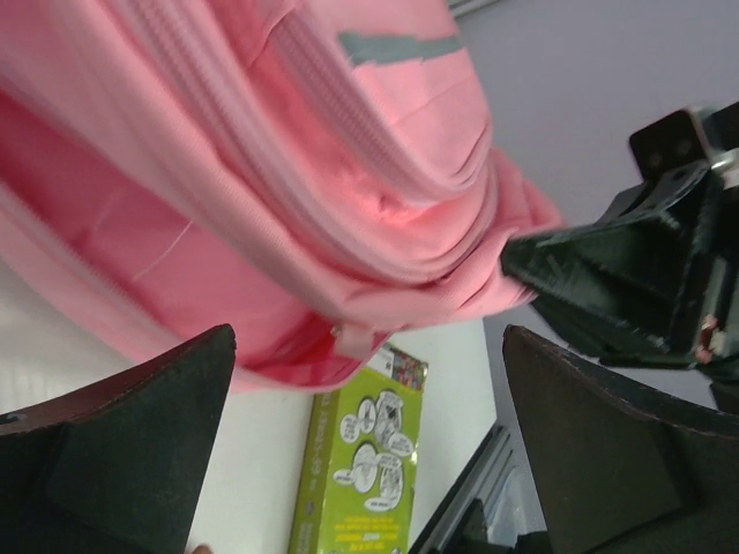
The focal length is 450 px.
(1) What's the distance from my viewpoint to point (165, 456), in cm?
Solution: Around 10.1 cm.
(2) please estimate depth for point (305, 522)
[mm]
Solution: Somewhere near 307 mm.
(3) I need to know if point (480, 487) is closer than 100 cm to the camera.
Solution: yes
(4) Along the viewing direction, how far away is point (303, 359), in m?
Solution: The depth is 0.269 m.
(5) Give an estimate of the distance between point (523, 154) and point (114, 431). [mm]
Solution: Around 743 mm, point to point.
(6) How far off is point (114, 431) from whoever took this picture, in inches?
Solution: I'd say 3.2 in.
